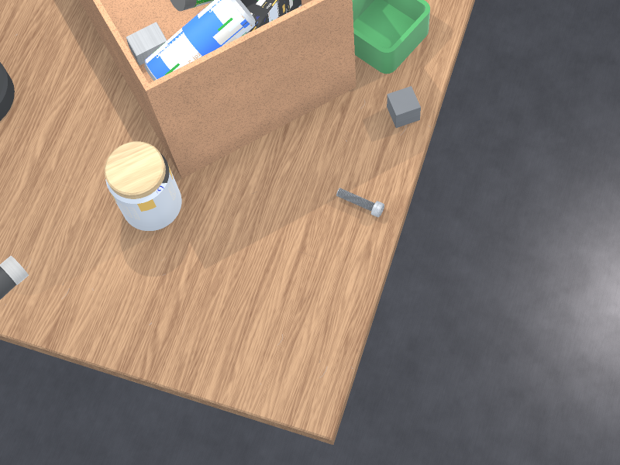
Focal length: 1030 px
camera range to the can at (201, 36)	1.19 m.
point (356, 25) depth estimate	1.40 m.
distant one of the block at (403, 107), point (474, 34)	Point (474, 34).
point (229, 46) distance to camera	1.14 m.
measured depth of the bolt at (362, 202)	1.28 m.
